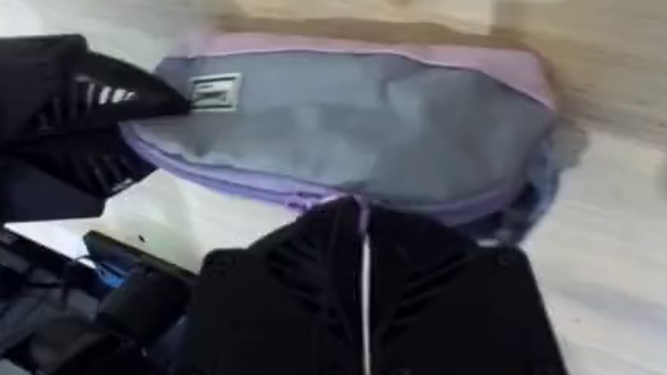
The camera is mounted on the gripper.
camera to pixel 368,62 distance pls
0.257m.

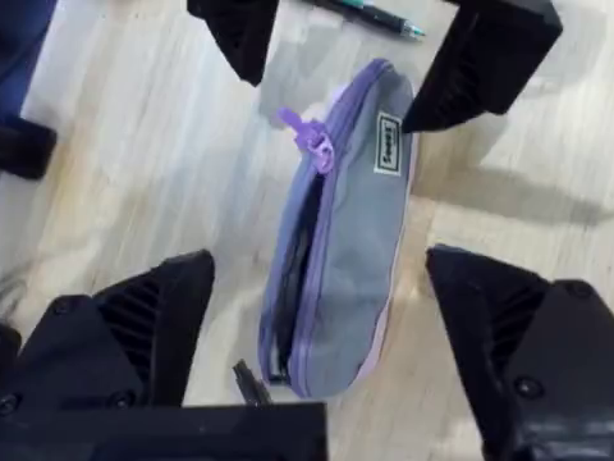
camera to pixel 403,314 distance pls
0.343m.

